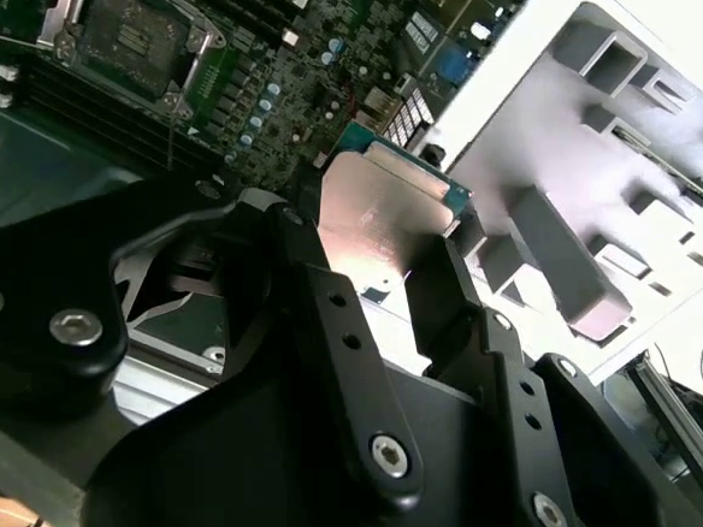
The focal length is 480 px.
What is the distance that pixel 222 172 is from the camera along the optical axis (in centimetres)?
34.3

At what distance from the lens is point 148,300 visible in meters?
0.099

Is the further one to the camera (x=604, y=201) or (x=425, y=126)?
(x=604, y=201)

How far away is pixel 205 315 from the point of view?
0.282m

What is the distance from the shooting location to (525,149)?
36.1cm

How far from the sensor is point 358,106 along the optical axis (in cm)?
31.8

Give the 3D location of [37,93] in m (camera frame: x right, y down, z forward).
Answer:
(-0.213, -0.116, 0.313)

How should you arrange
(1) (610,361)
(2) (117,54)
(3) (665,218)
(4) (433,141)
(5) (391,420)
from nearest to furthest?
(5) (391,420) < (4) (433,141) < (2) (117,54) < (3) (665,218) < (1) (610,361)

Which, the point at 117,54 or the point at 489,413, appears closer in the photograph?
the point at 489,413

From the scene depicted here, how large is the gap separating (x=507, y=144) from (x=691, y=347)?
147.8 centimetres

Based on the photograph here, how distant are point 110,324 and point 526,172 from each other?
0.358m

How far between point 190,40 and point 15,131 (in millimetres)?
138

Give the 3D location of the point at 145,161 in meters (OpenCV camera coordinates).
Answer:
(-0.152, -0.075, 0.344)

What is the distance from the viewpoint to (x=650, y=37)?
317 millimetres

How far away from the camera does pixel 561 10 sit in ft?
0.526

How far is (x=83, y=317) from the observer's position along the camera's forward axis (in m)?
0.064

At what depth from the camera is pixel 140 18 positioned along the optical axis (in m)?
0.290

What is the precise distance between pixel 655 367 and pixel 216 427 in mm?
1437

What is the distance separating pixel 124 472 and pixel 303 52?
29.9cm

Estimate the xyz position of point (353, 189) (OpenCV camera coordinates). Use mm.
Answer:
(0, -22, 143)

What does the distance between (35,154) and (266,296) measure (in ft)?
0.963

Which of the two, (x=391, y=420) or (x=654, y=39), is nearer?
(x=391, y=420)

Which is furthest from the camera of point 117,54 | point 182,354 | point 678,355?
point 678,355
